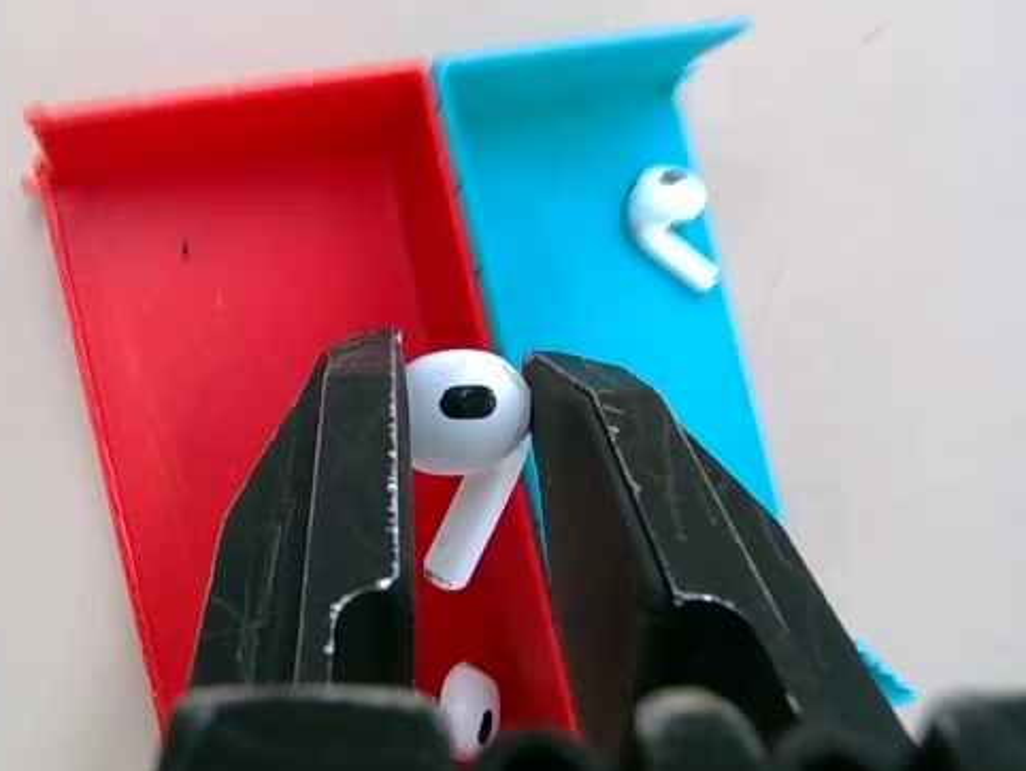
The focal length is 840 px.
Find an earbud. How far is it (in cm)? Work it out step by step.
Position in the image: (667, 199)
Opposite edges: (661, 167), (678, 277)
Size in the image = √((678 − 661)² + (277 − 167)²) = 111 px
Actual size ≈ 2.5 cm
Depth = focal length × actual size ÷ size in the image = 840 × 2.5 ÷ 111 = 18.9 cm
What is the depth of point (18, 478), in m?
0.161
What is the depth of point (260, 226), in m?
0.177
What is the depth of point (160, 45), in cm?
17.6
